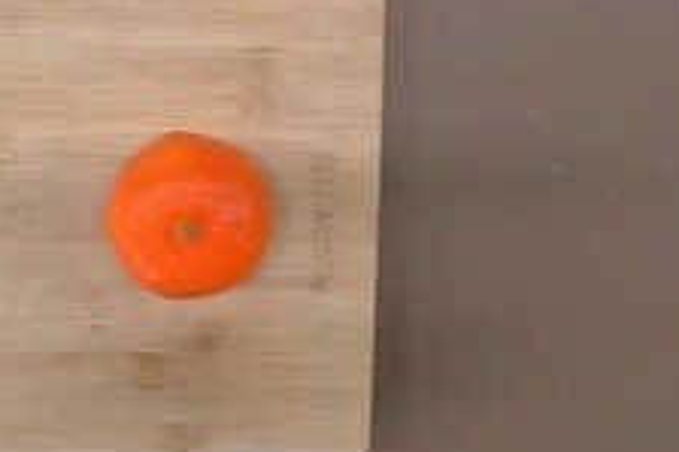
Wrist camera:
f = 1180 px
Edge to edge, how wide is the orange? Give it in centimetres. 7.3
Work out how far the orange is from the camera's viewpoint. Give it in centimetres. 50.0
